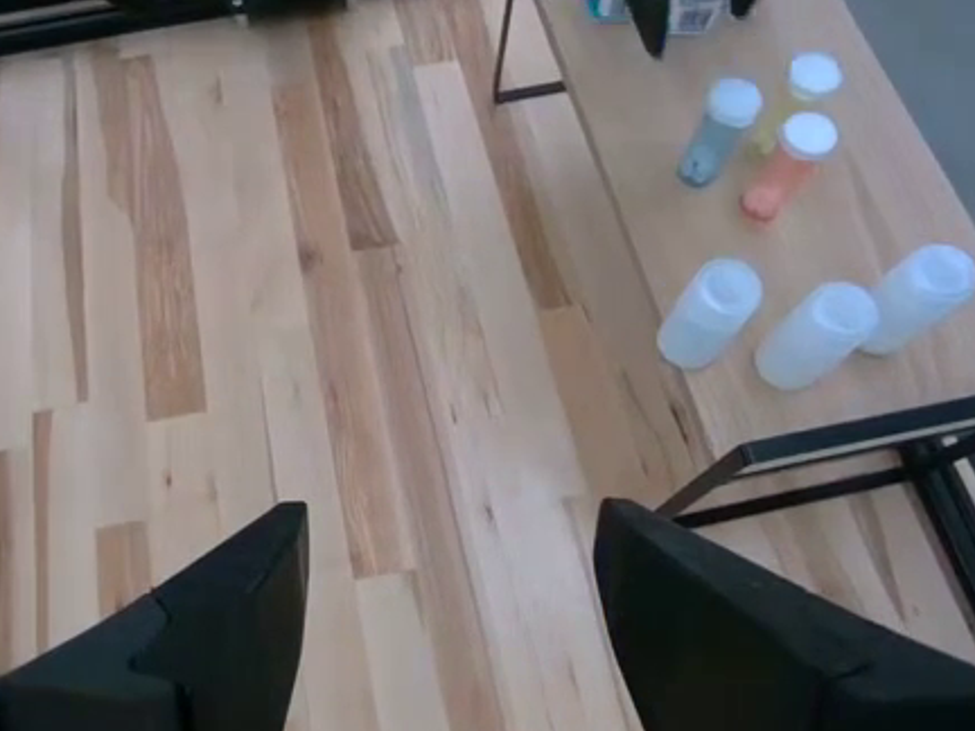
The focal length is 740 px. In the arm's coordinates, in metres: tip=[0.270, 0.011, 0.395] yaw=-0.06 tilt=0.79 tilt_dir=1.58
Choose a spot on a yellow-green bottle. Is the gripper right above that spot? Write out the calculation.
Yellow-green bottle: pixel (815, 75)
Where the gripper would land: (443, 698)
Offset right in the image ≈ 0.208 m
Offset up in the image ≈ 0.301 m
Image right, in the arm's axes = (cos(yaw), sin(yaw)) = (cos(-0.06), sin(-0.06)) = (0.998, -0.060)
Image up, in the arm's axes = (-sin(yaw), cos(yaw)) = (0.060, 0.998)
Move = offset right · image right + offset up · image up = 0.208 · (0.998, -0.060) + 0.301 · (0.060, 0.998) = (0.226, 0.288) m
New position = tip + move = (0.270, 0.011) + (0.226, 0.288) = (0.496, 0.299) m
Distance to move = √(0.226² + 0.288²) = 0.366 m
Lined up (within 0.02 m)? 0.366 ≥ 0.02, so no
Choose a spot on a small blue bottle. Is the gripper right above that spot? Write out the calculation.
Small blue bottle: pixel (734, 98)
Where the gripper would land: (443, 698)
Offset right in the image ≈ 0.162 m
Offset up in the image ≈ 0.286 m
Image right, in the arm's axes = (cos(yaw), sin(yaw)) = (cos(-0.06), sin(-0.06)) = (0.998, -0.060)
Image up, in the arm's axes = (-sin(yaw), cos(yaw)) = (0.060, 0.998)
Move = offset right · image right + offset up · image up = 0.162 · (0.998, -0.060) + 0.286 · (0.060, 0.998) = (0.179, 0.276) m
New position = tip + move = (0.270, 0.011) + (0.179, 0.276) = (0.449, 0.287) m
Distance to move = √(0.179² + 0.276²) = 0.329 m
Lined up (within 0.02 m)? 0.329 ≥ 0.02, so no
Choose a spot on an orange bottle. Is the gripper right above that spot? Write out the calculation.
Orange bottle: pixel (811, 134)
Where the gripper would land: (443, 698)
Offset right in the image ≈ 0.198 m
Offset up in the image ≈ 0.261 m
Image right, in the arm's axes = (cos(yaw), sin(yaw)) = (cos(-0.06), sin(-0.06)) = (0.998, -0.060)
Image up, in the arm's axes = (-sin(yaw), cos(yaw)) = (0.060, 0.998)
Move = offset right · image right + offset up · image up = 0.198 · (0.998, -0.060) + 0.261 · (0.060, 0.998) = (0.213, 0.249) m
New position = tip + move = (0.270, 0.011) + (0.213, 0.249) = (0.483, 0.260) m
Distance to move = √(0.213² + 0.249²) = 0.328 m
Lined up (within 0.02 m)? 0.328 ≥ 0.02, so no
